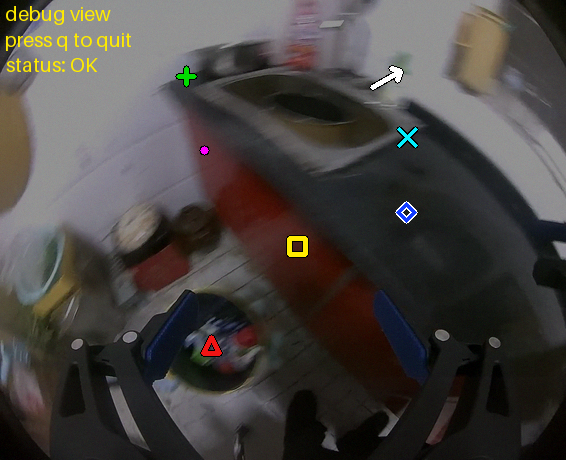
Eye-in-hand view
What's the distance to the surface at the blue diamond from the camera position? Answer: Around 0.278 m.
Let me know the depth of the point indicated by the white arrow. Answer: Around 0.418 m.
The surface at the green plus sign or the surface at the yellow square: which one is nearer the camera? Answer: The surface at the yellow square.
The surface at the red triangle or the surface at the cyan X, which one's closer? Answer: The surface at the cyan X.
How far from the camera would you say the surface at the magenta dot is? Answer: Around 0.656 m.
